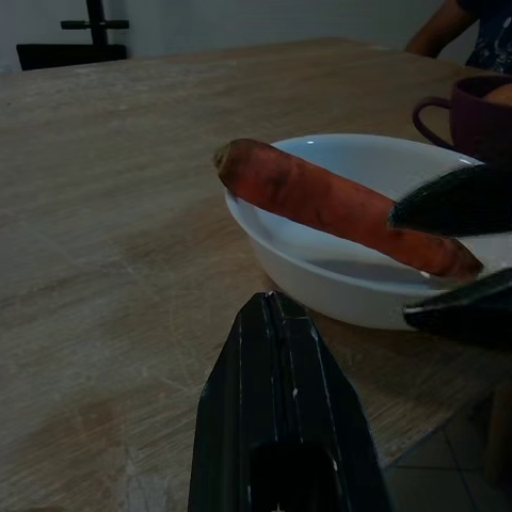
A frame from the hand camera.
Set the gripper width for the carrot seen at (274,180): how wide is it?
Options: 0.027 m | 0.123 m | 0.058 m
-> 0.027 m
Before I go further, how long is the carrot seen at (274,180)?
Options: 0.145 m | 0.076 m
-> 0.145 m
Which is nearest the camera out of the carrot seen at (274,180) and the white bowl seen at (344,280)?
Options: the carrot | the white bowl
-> the white bowl
